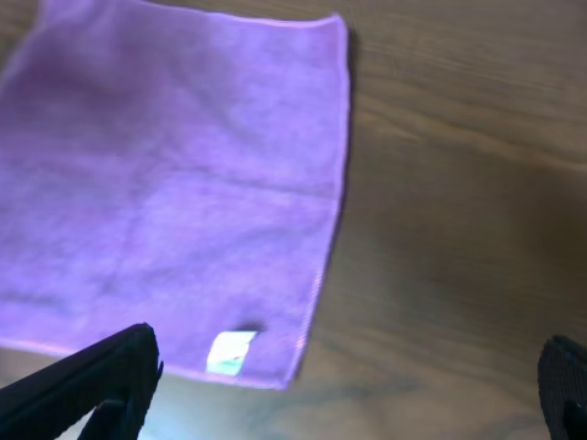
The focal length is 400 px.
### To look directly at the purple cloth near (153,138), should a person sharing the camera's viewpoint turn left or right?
left

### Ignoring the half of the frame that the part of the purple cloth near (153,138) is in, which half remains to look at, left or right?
right

